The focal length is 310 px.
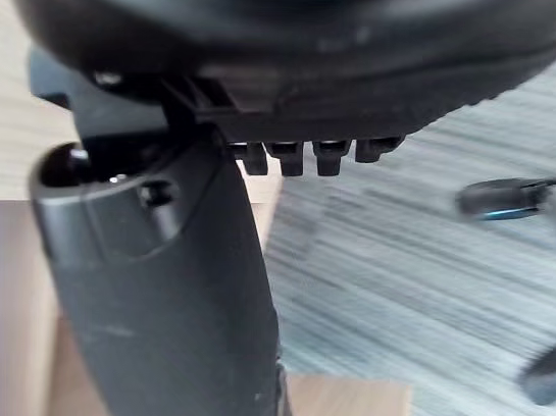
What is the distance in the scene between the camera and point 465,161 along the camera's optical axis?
0.567 meters

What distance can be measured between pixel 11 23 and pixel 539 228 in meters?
0.721

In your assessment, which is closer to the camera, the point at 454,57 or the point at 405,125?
the point at 454,57

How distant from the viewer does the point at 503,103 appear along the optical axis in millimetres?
536

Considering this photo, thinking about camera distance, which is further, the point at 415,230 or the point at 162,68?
the point at 415,230

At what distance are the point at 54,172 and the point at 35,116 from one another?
252 millimetres

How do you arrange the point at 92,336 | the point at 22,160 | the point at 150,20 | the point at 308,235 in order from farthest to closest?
the point at 308,235, the point at 22,160, the point at 92,336, the point at 150,20

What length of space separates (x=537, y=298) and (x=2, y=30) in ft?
2.500

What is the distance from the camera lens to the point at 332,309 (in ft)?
2.306

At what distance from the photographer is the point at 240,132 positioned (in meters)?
0.070

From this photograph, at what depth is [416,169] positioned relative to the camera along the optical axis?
0.610 meters

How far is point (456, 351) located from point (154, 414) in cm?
66.7

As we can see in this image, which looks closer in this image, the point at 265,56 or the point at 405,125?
the point at 265,56

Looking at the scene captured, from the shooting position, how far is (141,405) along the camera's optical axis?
0.241 ft

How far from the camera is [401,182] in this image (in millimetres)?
625

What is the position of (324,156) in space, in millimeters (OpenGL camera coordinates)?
(17, 19, -110)

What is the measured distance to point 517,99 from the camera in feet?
1.724

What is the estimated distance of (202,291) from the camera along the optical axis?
0.206 ft

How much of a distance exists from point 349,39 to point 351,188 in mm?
652

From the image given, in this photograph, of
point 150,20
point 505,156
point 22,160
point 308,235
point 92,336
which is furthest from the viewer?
point 308,235

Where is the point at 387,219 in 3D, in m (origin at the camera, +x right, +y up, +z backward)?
(0.232, -0.025, -0.639)

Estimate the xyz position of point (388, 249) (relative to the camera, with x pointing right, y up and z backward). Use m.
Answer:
(0.234, -0.087, -0.639)
